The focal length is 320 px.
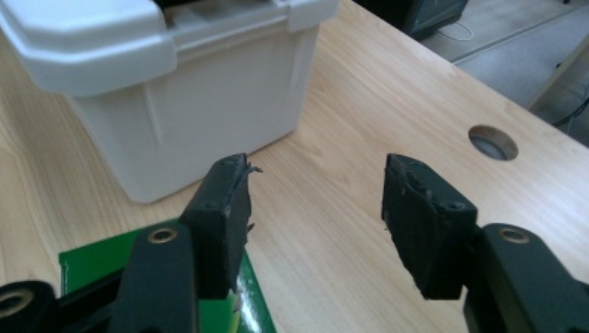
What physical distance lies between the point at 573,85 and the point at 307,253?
191.1cm

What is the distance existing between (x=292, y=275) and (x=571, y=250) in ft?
0.729

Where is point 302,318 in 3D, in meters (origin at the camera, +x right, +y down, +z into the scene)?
(0.005, 0.094, 0.201)

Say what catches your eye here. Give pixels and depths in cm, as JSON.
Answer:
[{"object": "white box", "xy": [161, 79], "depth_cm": 16.2}]

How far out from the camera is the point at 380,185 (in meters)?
0.274

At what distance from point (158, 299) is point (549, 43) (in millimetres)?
2441

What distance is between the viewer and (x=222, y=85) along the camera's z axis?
0.194 metres

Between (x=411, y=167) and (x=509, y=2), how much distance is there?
2.736m

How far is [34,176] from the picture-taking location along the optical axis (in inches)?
9.51

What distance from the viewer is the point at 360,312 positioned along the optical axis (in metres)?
0.207

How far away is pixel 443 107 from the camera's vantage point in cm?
35.1

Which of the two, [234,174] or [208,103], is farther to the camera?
[208,103]

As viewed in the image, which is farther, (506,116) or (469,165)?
(506,116)

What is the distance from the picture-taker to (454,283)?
0.076 metres

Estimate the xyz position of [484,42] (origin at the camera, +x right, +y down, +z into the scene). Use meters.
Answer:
(1.039, -0.682, 1.762)

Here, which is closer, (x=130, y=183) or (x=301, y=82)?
(x=130, y=183)

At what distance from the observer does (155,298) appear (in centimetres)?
5.2

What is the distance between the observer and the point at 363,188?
27.0cm
